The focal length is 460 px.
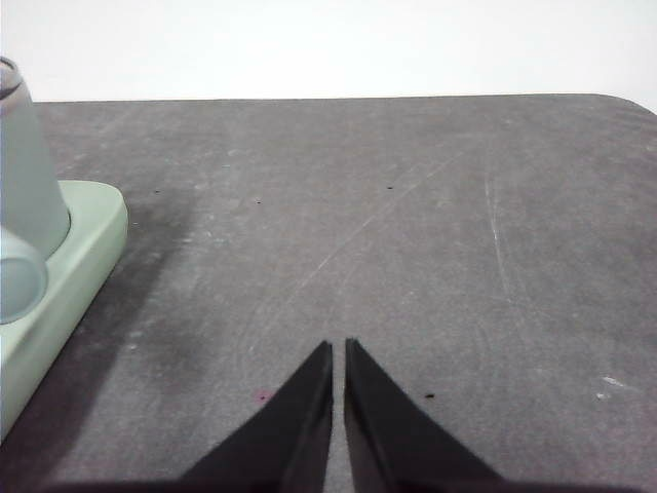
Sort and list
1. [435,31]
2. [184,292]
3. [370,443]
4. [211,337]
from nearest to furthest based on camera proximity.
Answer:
[370,443] < [211,337] < [184,292] < [435,31]

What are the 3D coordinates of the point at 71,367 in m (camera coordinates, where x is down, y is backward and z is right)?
(0.070, -0.265, -0.151)

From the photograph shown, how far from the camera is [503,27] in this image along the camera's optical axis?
635mm

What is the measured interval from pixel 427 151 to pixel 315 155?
12.6cm

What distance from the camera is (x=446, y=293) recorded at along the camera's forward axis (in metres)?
0.318

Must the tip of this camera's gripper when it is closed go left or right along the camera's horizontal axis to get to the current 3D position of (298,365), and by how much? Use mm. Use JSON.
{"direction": "left", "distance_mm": 23}

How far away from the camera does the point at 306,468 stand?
0.082 meters

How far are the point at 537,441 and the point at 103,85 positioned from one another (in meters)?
0.700

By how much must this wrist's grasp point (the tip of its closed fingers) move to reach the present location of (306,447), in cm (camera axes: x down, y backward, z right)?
(0.5, 4.3, -0.6)

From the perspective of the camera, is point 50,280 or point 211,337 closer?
point 50,280

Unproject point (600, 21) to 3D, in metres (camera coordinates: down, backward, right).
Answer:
(-0.305, -0.630, 0.358)

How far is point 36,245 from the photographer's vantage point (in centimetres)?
25.1

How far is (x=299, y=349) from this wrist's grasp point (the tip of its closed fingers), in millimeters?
158

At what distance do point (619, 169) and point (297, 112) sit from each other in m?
0.391

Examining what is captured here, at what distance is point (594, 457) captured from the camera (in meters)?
0.219

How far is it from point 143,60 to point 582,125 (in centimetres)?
59.5

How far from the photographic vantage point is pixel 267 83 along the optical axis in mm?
673

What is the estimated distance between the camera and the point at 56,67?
655 millimetres

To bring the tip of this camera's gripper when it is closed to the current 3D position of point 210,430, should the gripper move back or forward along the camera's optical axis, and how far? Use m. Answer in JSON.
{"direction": "forward", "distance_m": 0.109}

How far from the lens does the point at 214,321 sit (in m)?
0.296

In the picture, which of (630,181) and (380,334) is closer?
(380,334)

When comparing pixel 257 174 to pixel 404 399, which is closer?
pixel 404 399

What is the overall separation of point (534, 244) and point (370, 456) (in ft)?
1.053

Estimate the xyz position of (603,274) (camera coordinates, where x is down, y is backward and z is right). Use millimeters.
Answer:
(21, -334, 191)

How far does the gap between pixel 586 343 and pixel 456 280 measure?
0.089 metres

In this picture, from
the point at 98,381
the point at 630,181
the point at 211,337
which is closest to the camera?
the point at 98,381

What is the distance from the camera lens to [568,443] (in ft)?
0.742
